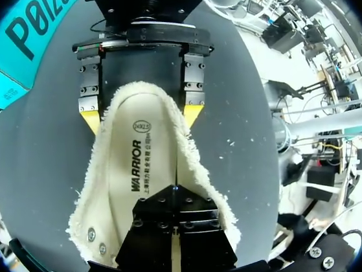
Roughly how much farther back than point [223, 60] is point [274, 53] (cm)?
121.6

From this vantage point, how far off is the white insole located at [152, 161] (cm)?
12.6

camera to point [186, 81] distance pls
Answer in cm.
12.2

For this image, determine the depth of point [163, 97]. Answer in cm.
12.4

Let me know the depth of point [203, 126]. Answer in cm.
16.8

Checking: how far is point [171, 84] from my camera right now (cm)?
16.5

